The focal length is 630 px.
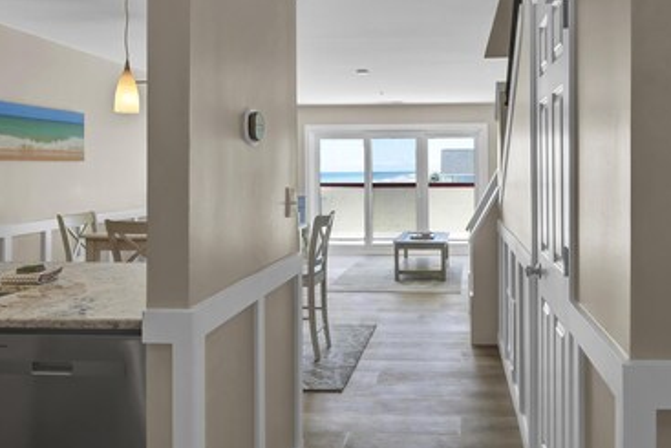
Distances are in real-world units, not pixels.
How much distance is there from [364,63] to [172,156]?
4802 millimetres

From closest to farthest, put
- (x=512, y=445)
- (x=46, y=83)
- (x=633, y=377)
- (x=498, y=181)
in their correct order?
(x=633, y=377) → (x=512, y=445) → (x=498, y=181) → (x=46, y=83)

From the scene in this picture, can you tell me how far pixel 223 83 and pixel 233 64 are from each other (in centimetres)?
11

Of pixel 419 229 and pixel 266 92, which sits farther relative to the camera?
pixel 419 229

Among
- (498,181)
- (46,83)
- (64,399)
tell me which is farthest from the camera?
(46,83)

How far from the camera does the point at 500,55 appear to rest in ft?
17.7

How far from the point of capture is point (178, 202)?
1.83 m

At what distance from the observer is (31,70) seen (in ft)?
18.0

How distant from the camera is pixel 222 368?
6.91 ft

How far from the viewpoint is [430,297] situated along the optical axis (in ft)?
22.0

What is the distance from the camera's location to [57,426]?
2.07 m

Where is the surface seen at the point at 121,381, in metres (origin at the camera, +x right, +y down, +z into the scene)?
(-0.61, 0.45, 2.00)

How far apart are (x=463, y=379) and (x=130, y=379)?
2512mm

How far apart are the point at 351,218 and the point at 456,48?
550cm

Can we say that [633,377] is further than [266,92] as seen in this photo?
No

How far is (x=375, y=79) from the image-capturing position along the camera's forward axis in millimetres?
7488

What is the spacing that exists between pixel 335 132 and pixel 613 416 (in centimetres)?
934

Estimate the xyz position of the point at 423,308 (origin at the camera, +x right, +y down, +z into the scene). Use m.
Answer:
(0.87, 0.81, 6.19)

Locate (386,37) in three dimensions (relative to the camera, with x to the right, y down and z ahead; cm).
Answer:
(43, -154, 515)

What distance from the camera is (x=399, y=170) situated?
10507mm

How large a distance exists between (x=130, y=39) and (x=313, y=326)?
289cm

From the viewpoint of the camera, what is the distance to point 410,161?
34.2 ft

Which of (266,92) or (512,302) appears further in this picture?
(512,302)
